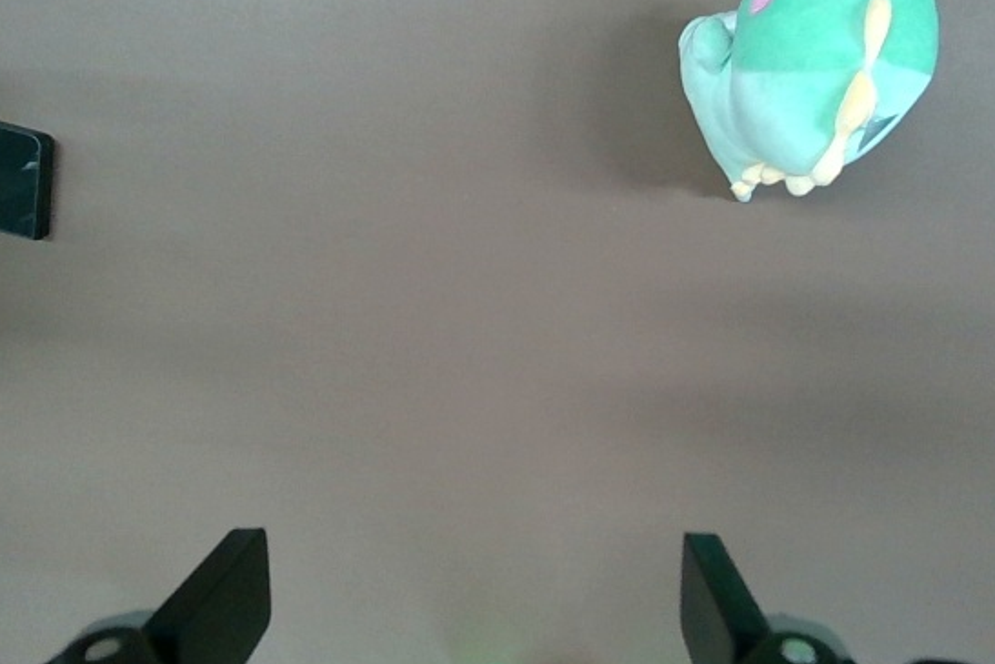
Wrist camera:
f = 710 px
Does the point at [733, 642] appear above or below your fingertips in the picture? below
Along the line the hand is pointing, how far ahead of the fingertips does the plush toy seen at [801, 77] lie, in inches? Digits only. 8.4
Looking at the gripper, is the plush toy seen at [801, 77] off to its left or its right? right
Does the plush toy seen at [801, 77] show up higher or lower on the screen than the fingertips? higher
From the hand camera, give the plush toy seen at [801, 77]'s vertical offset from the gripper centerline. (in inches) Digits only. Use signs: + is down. -5.8
